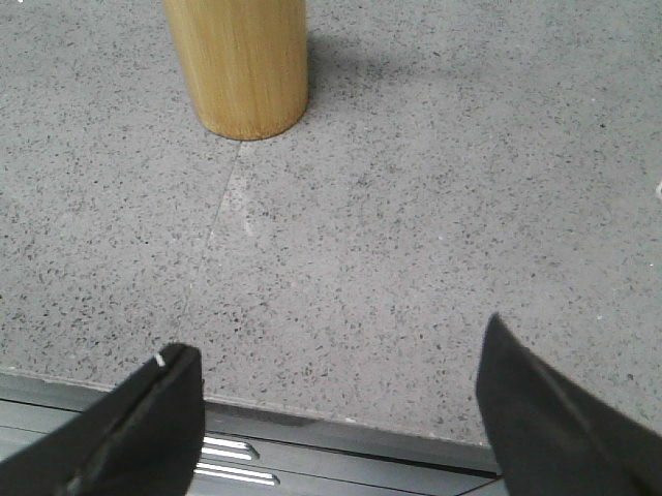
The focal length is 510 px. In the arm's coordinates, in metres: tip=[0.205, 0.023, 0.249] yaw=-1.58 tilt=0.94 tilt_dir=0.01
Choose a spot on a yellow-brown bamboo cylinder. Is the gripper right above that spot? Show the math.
Yellow-brown bamboo cylinder: at (240, 47)
Spot straight below the gripper: (347, 475)
Error right in the picture ≈ -0.051 m
Error up in the picture ≈ 0.201 m
Picture right, in the arm's axes = (cos(yaw), sin(yaw)) = (cos(-1.58), sin(-1.58)) = (-0.009, -1.000)
Picture up, in the arm's axes = (-sin(yaw), cos(yaw)) = (1.000, -0.009)
Move = error right × picture right + error up × picture up = -0.051 × (-0.009, -1.000) + 0.201 × (1.000, -0.009) = (0.201, 0.049) m
Target = tip + move = (0.205, 0.023) + (0.201, 0.049) = (0.406, 0.072) m
Length of the move = √(0.201² + 0.049²) = 0.207 m
Lined up (within 0.02 m)? 0.207 ≥ 0.02, so no
